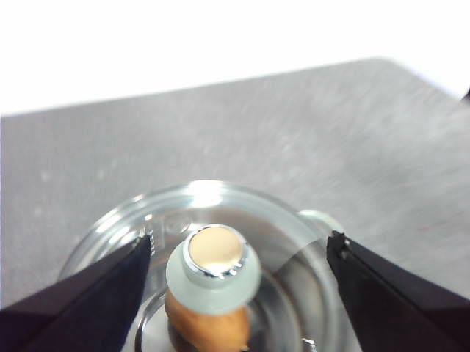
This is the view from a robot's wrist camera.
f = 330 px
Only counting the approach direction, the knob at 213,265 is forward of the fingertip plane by 3 inches.
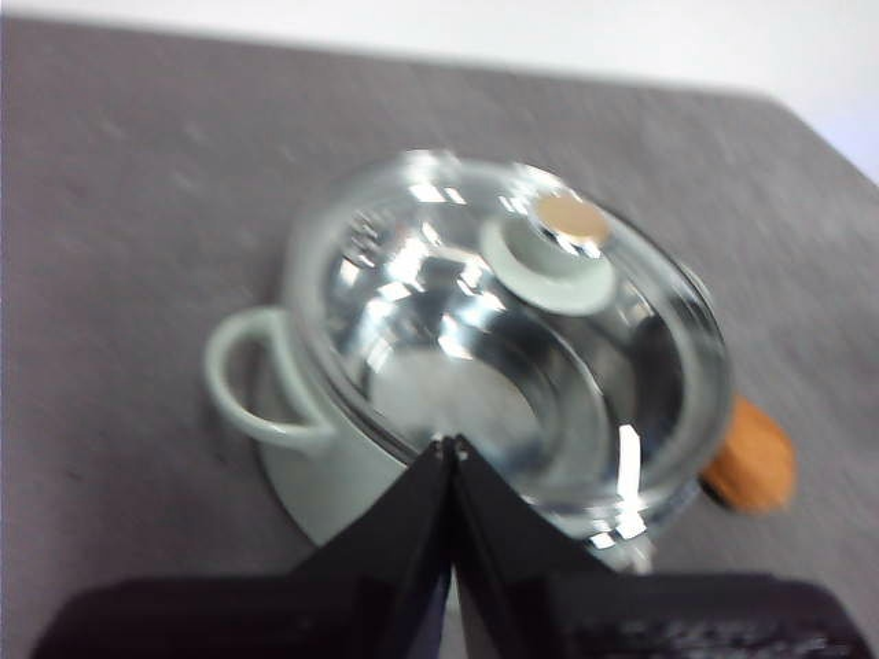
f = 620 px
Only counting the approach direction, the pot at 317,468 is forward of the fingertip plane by 5 inches.
